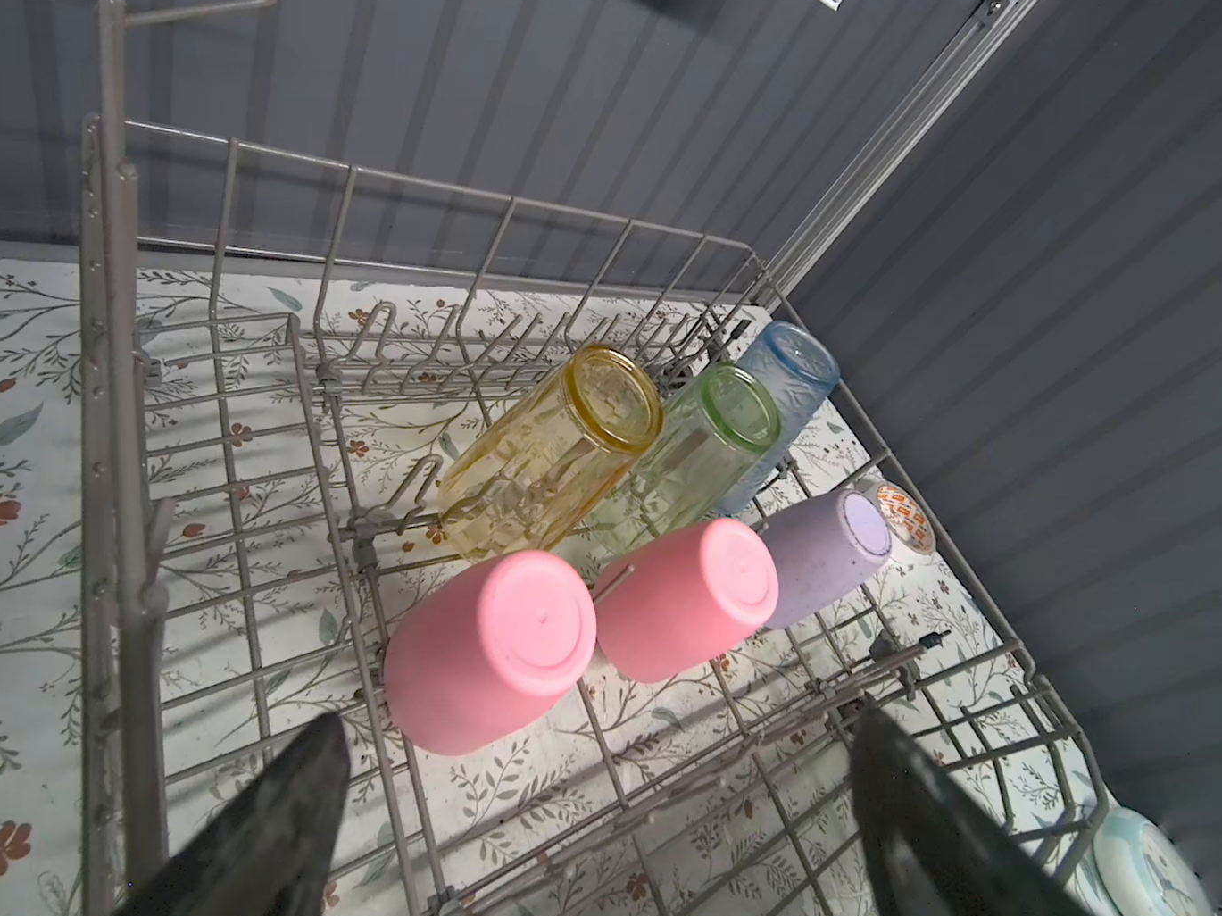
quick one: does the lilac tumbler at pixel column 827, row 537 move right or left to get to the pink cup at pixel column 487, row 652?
Left
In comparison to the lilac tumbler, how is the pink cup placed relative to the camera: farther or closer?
Closer
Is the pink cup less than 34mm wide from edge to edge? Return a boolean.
False
